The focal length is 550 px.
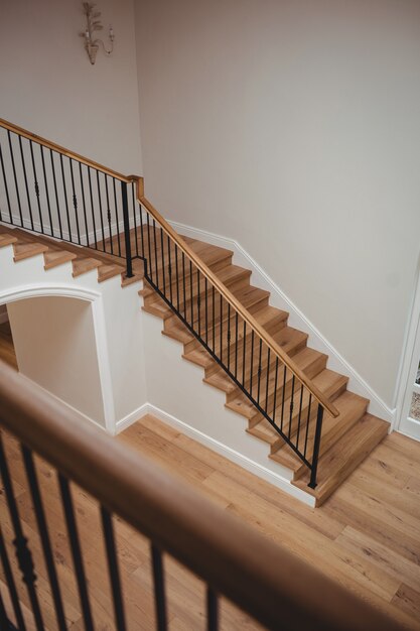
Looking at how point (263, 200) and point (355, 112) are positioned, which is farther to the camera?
point (263, 200)

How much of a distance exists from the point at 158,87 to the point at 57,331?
3.16 m

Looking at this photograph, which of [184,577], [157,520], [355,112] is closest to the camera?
[157,520]

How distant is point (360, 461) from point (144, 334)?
99.9 inches

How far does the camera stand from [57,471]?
2.68ft

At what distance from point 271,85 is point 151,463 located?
5.55 metres

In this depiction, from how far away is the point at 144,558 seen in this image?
175 inches

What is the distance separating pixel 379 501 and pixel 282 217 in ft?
10.00

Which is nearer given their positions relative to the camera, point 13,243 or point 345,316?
point 13,243

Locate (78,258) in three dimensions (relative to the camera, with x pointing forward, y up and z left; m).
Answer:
(5.34, 0.55, 1.28)

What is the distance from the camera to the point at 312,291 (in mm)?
6090

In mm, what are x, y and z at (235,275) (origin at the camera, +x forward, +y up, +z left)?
(6461, 466, -295)

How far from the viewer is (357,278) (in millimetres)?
5621

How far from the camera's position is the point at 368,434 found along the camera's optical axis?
18.4ft

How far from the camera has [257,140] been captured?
5965 mm

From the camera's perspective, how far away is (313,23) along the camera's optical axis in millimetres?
5094

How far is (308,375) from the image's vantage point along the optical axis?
6.01 m

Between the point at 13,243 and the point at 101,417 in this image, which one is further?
the point at 101,417

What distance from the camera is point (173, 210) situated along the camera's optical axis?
7.16 meters

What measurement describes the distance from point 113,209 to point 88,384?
94.0 inches

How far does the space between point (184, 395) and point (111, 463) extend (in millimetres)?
5126

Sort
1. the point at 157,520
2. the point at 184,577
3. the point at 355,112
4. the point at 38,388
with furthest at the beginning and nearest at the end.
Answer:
the point at 355,112 > the point at 184,577 > the point at 38,388 > the point at 157,520

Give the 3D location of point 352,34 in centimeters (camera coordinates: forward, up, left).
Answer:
(488, 248, -126)
